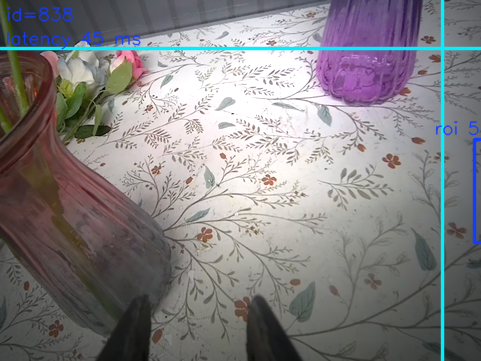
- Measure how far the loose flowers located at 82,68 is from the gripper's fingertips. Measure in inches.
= 16.5
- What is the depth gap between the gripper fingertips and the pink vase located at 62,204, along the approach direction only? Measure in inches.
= 3.0
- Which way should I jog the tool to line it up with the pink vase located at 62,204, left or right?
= left
